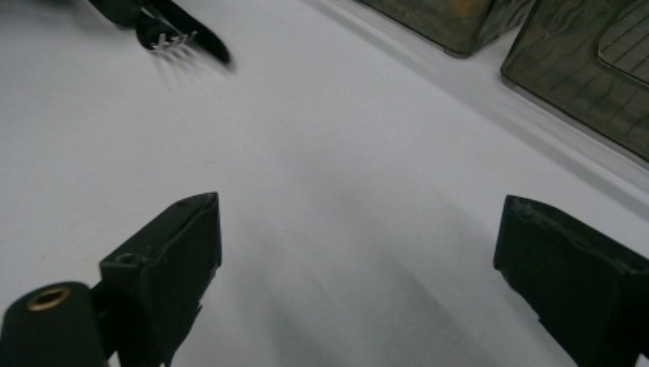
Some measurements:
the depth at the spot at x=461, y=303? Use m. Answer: 0.12
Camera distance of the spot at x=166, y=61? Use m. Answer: 0.20
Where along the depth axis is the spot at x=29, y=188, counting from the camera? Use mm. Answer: 144
